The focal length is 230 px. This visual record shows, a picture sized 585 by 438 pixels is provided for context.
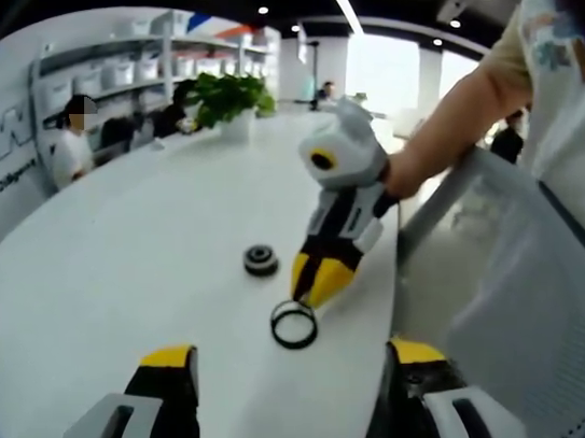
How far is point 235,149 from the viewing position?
76.0 centimetres

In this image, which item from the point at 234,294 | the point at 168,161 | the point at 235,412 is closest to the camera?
the point at 235,412

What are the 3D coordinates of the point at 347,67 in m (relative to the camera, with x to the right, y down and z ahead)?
(1.259, -3.517, 4.318)

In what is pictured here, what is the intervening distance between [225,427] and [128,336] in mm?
146

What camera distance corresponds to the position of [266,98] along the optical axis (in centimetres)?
82.0

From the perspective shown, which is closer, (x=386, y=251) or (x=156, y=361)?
(x=156, y=361)

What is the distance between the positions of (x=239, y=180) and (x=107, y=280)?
35.6 centimetres

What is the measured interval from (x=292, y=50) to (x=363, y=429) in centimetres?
572.1

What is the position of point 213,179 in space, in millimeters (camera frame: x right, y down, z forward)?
(-190, -99, 529)

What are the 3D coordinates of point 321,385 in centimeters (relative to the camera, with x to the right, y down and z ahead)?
(2.6, 14.2, 15.7)

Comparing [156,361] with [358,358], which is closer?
[156,361]

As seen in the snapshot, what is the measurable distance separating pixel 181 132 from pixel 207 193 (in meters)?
0.929

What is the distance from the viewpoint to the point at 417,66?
3758 millimetres

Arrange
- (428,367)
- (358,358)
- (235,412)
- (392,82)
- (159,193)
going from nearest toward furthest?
1. (428,367)
2. (235,412)
3. (358,358)
4. (159,193)
5. (392,82)

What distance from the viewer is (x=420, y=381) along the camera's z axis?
0.197 ft

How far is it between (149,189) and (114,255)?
259 mm

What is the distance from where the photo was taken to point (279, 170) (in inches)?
22.34

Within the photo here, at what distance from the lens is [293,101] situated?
2.016 metres

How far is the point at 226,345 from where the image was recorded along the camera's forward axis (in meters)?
0.188

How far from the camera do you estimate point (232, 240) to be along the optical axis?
1.069ft

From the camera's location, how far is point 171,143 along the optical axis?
0.951m

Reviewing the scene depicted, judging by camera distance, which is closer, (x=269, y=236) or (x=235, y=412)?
(x=235, y=412)

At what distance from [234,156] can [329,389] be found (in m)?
0.664
